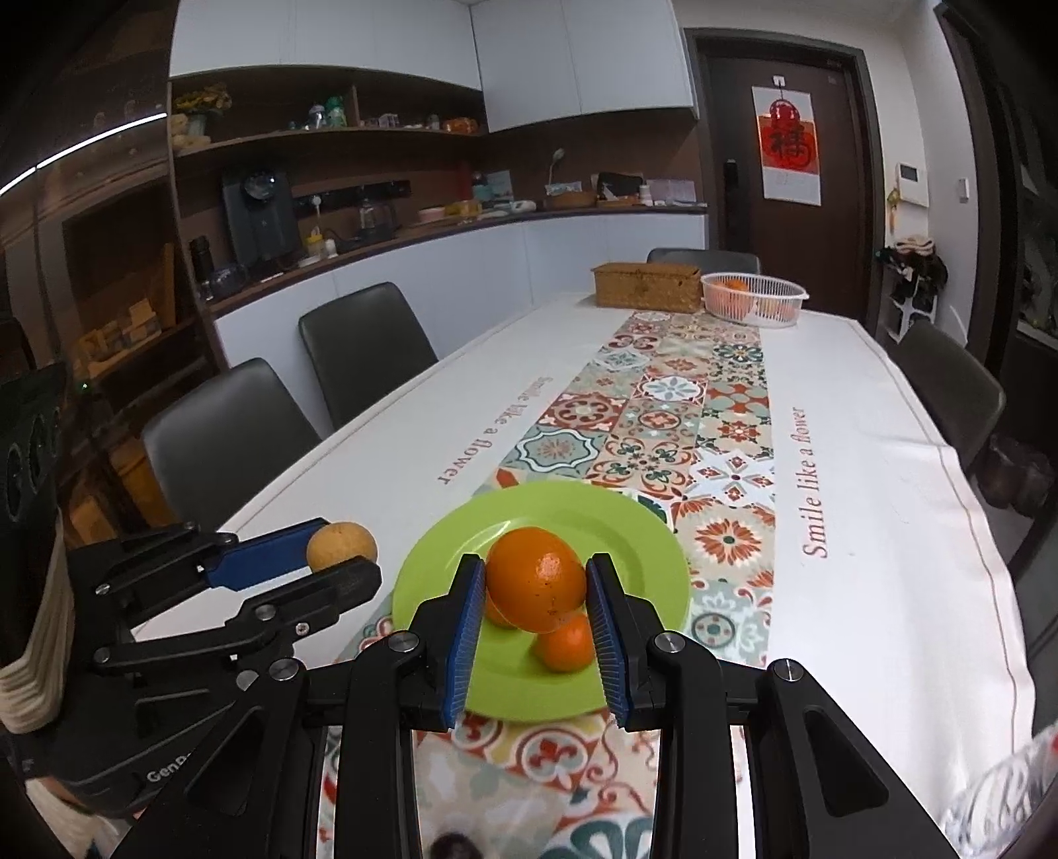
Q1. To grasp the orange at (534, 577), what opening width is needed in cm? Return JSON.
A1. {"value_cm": 3.1}

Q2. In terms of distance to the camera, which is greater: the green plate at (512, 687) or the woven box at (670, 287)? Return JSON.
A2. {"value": "woven box"}

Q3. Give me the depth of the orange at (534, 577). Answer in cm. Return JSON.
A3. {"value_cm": 11.1}

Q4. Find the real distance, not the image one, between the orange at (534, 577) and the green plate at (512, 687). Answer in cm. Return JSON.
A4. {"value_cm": 15.5}

